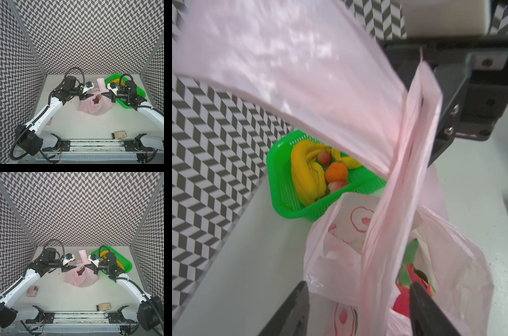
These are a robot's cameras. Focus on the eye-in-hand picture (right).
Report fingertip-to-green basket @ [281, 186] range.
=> 15.4 inches
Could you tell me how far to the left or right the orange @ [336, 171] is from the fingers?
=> left 1.6 inches
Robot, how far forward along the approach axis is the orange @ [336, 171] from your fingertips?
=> 14.8 inches
